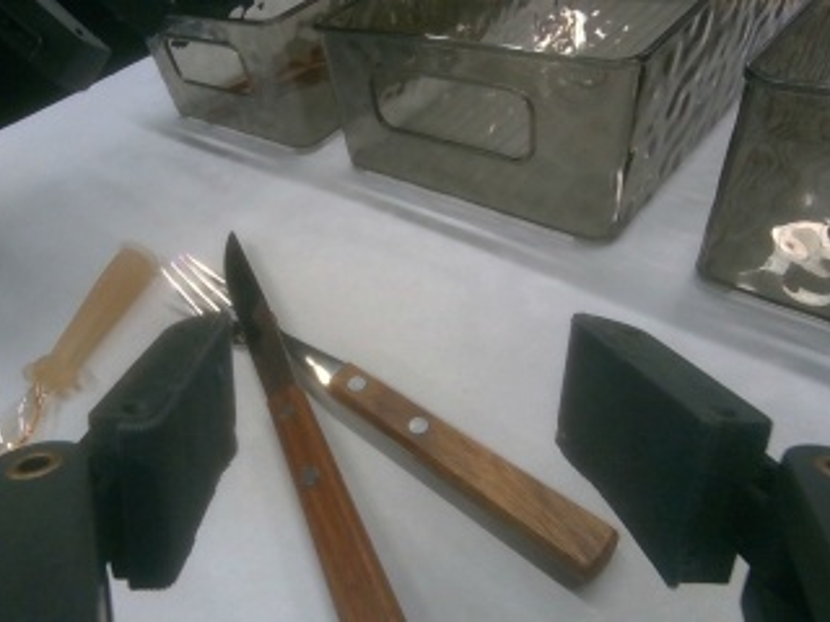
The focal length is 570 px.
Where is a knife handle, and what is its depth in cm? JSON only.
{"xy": [564, 537], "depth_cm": 14.4}
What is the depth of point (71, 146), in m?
0.41
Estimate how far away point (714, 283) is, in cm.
20.3
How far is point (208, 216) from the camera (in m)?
0.31
